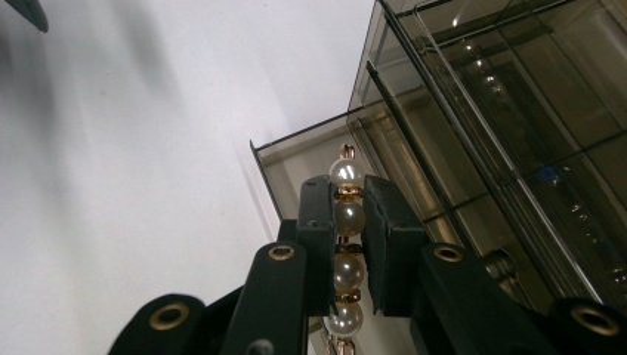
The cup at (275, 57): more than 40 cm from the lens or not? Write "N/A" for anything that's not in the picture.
N/A

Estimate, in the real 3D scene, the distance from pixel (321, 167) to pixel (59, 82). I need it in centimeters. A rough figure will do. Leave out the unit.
20

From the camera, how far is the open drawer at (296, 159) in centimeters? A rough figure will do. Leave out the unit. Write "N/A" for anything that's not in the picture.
21

